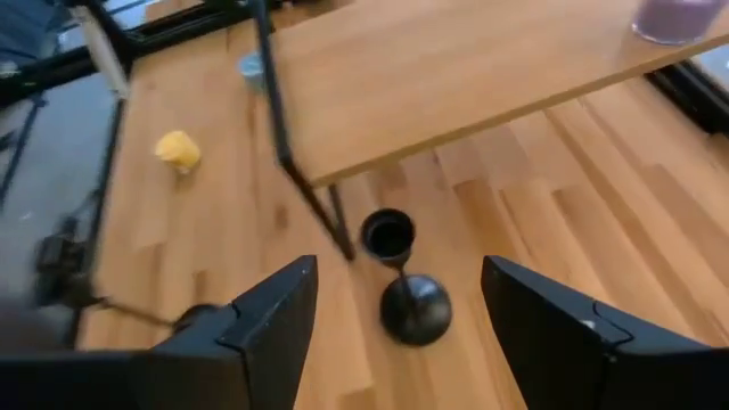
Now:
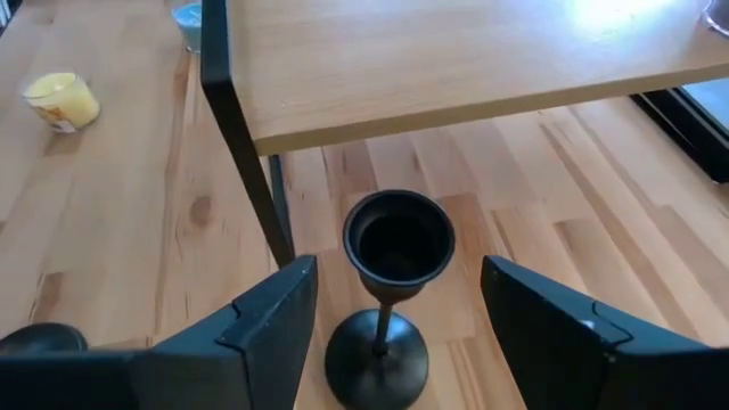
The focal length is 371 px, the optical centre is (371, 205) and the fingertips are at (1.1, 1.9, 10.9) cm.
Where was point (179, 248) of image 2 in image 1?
[271, 245]
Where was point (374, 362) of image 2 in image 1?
[411, 311]
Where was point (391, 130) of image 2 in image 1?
[411, 152]
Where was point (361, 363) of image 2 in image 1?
[404, 313]
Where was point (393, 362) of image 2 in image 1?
[422, 310]
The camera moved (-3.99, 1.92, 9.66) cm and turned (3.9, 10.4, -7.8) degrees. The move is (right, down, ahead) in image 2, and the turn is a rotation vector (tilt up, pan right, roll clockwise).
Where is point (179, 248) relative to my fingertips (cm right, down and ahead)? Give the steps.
In image 1: (271, 245)
Lens distortion: small
Corrected for the turn = (271, 245) rotated by (-3.9, -10.4, 7.8) degrees = (186, 255)
Shift in x = 186 - 179 = 7 px, too small to triangulate
Estimated depth ≈ 29.0 cm
Right of the camera ≈ -15.2 cm
Down from the camera ≈ 3.4 cm
Offset = (right, down, depth) - fingertips = (-15.2, 3.4, 29.0) - (1.1, 1.9, 10.9) = (-16.3, 1.5, 18.1) cm
Is that point where the fingertips would close? no
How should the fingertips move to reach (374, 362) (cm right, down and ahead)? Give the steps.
In image 1: (411, 311)
Lens distortion: small
Corrected for the turn = (411, 311) rotated by (-3.9, -10.4, 7.8) degrees = (327, 339)
Shift in x = 327 - 374 = -47 px
Pixels from centre = 327 - 371 = -44 px
Depth = (focal length · move right - pixels from centre · move ahead) / shift = (371 · (-3.99) - (-44) · 9.66) / (-47) = (-1480.29 - (-425.04)) / (-47) = -1055.25 / (-47) = 22.5 cm
Right of the camera = (x - centre x) · depth / focal length = (374 - 371) · 22.5 / 371 = 0.2 cm
Down from the camera = (y - centre y) · depth / focal length = (362 - 205) · 22.5 / 371 = 9.5 cm
Offset = (right, down, depth) - fingertips = (0.2, 9.5, 22.5) - (1.1, 1.9, 10.9) = (-0.9, 7.6, 11.6) cm
Is that point where the fingertips would close? no
